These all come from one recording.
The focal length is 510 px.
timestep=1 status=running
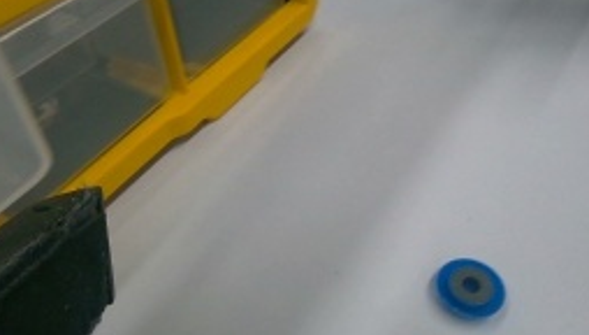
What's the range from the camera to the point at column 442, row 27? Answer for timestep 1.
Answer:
From where the picture was taken, the point at column 442, row 27 is about 37.8 centimetres away.
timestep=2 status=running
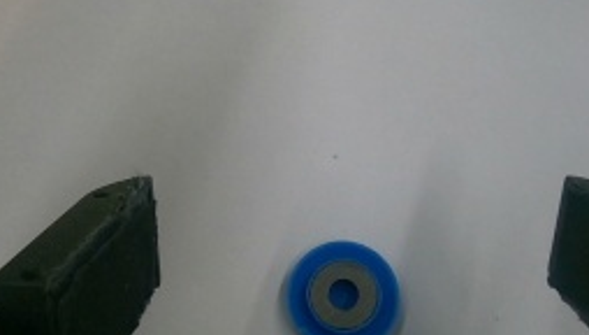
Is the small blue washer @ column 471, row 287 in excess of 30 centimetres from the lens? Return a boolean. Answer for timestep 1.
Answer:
false
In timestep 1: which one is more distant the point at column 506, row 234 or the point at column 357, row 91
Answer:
As for the point at column 506, row 234 and the point at column 357, row 91, the farther away is the point at column 357, row 91.
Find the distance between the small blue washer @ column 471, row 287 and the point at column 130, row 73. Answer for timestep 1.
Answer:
The segment joining the small blue washer @ column 471, row 287 and the point at column 130, row 73 has a length of 19.3 centimetres.
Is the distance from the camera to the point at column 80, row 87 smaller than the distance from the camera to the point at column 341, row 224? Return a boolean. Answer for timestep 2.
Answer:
false
